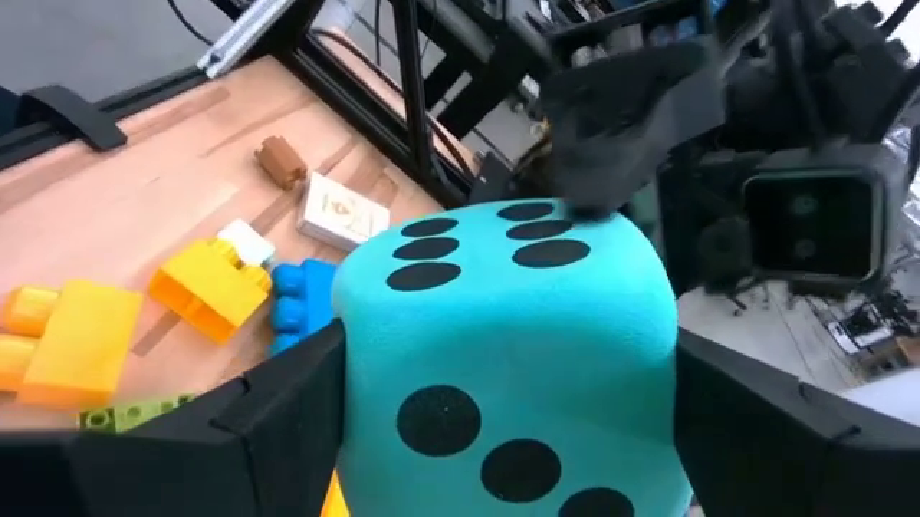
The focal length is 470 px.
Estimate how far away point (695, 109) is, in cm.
14.9
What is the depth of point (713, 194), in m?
0.186
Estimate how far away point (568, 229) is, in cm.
11.5
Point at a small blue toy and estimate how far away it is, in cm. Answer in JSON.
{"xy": [302, 313], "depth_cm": 36.1}
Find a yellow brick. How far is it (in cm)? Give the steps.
Location: (84, 343)
Opposite edges: (61, 409), (101, 286)
Size in the image = √((101 − 61)² + (409 − 286)²) = 129 px
Actual size ≈ 6.9 cm
Distance from the camera = focal length × actual size / size in the image = 470 × 6.9 / 129 = 25.1 cm
